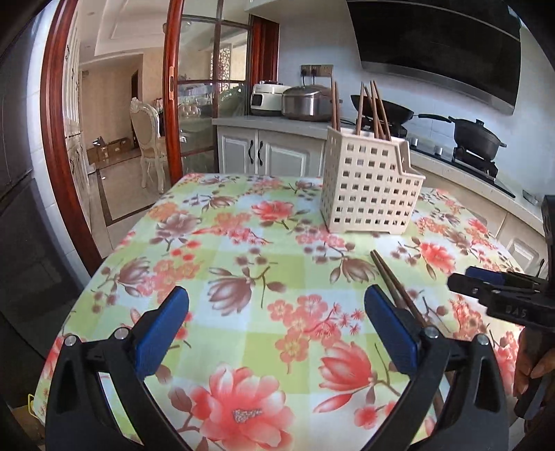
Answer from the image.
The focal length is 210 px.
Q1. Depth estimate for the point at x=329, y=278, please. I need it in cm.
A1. 24.2 cm.

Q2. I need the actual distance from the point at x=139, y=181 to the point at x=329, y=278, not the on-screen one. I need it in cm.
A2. 305.6 cm.

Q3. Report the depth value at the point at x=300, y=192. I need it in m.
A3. 0.441 m.

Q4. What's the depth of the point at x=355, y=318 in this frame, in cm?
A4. 19.3 cm.

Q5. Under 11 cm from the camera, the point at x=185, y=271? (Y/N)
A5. N.

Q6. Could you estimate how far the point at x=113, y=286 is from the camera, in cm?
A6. 20.4 cm.

